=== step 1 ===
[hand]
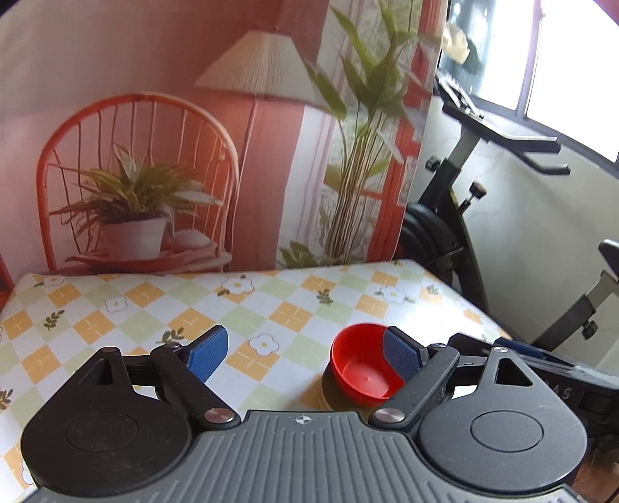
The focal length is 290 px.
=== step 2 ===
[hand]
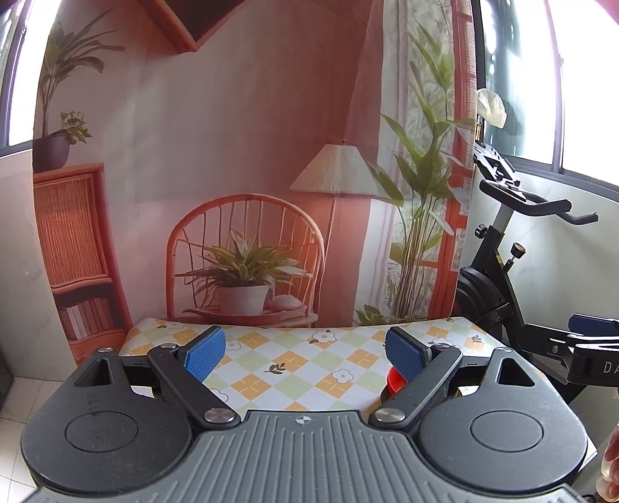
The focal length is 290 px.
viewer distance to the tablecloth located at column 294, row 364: 584 mm
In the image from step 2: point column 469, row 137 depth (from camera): 759 mm
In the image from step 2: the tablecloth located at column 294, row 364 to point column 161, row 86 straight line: 660 mm
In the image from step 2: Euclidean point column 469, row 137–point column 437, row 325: 598 mm
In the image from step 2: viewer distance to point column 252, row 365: 568 mm
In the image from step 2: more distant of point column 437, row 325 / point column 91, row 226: point column 437, row 325
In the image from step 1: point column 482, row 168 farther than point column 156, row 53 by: 596 mm
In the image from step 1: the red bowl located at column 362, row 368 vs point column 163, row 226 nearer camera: the red bowl located at column 362, row 368
